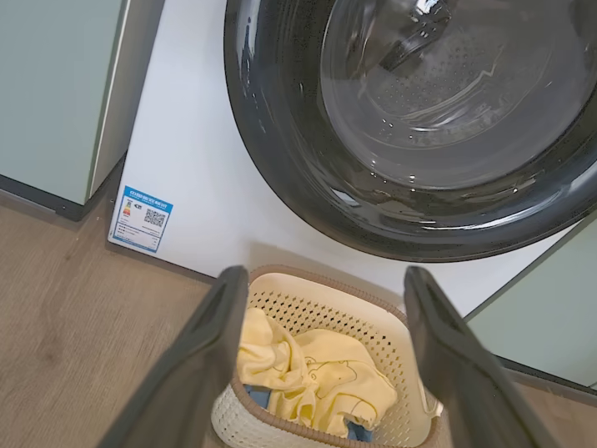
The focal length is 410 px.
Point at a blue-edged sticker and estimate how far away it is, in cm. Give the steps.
Pixel: (142, 216)
Edge pixels: (119, 212), (164, 228)
Apparent size = sqrt((164 - 119)**2 + (228 - 212)**2) = 48 px
Real size ~ 6.7 cm
Distance from the camera = focal length * real size / apparent size = 410 * 6.7 / 48 = 57.2 cm
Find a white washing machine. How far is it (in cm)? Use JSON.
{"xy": [420, 85], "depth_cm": 47.9}
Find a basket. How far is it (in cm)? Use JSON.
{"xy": [309, 302], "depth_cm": 63.4}
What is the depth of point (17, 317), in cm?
51.4
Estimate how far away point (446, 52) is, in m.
0.454
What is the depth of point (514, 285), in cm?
67.9
